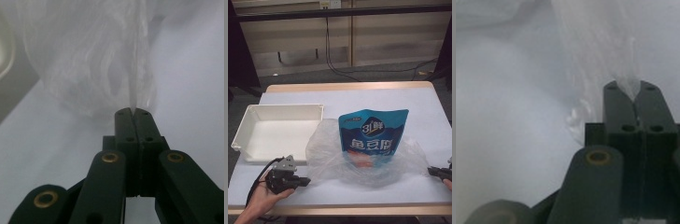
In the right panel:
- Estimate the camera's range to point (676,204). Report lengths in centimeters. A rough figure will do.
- About 7cm
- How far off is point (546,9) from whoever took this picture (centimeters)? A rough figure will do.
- About 15cm
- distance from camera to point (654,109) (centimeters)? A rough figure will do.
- About 9cm
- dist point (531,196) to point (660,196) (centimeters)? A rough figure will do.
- About 5cm
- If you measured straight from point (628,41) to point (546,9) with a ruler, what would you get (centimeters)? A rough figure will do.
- About 5cm
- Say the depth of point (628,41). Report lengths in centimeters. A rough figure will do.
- About 13cm
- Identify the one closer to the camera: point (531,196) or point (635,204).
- Point (635,204)
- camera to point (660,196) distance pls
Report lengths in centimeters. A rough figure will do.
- About 8cm
